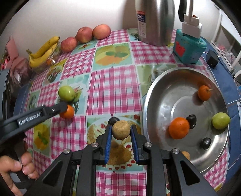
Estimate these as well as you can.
Question: Is the steel basin located at (173, 96) further back in the scene than the round tan fruit located at (121, 130)?
Answer: Yes

Question: is the point at (116, 34) nearer to camera compared to the point at (176, 61)
Answer: No

Question: What distance separates the teal box located at (188, 46) from the camera?
Answer: 14.9 cm

Question: Please report the distance between the lens and the point at (166, 139).
Answer: 15.3 cm

Question: Checking: how far is the point at (153, 53) from my camera right now?
Answer: 23.2 cm

